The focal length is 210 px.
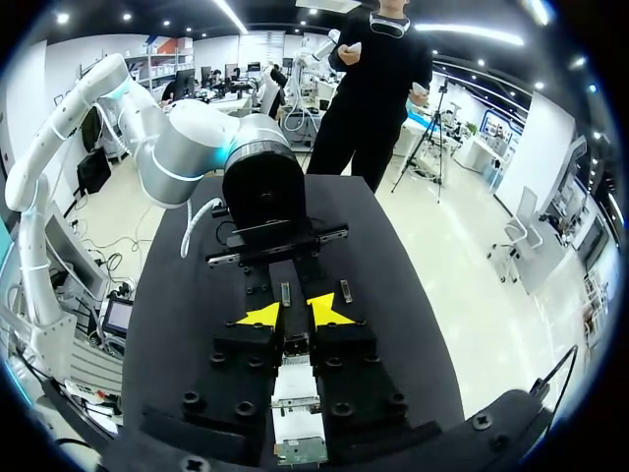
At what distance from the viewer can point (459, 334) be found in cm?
103.8

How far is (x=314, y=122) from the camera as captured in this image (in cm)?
219.8

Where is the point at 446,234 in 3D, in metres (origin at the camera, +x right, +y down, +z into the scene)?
(1.463, 0.046, 1.756)

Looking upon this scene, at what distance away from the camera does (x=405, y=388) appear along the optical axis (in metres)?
0.264

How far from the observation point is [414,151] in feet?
6.769

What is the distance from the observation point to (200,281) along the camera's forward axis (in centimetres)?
39.8

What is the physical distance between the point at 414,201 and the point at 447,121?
4.809ft

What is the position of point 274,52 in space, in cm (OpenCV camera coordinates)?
(-59.9, -375.2, 316.9)

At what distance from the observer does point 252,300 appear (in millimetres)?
151

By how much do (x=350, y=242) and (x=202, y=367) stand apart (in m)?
0.432

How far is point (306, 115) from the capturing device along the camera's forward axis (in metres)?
2.129

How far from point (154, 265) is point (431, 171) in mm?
3388

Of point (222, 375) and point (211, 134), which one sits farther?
point (211, 134)

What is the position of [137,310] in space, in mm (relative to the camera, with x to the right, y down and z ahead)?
(-363, 176, 321)

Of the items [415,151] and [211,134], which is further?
[415,151]

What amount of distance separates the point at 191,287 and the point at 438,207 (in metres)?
2.514

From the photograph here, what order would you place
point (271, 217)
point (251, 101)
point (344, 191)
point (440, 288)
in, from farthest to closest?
1. point (251, 101)
2. point (440, 288)
3. point (344, 191)
4. point (271, 217)

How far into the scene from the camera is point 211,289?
15.34 inches

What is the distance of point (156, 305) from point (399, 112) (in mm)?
1100

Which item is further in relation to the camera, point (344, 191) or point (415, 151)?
point (415, 151)

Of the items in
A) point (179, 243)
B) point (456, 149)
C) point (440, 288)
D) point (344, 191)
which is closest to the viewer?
point (179, 243)

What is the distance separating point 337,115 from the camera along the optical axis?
83.2 cm

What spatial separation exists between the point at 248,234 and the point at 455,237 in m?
2.261
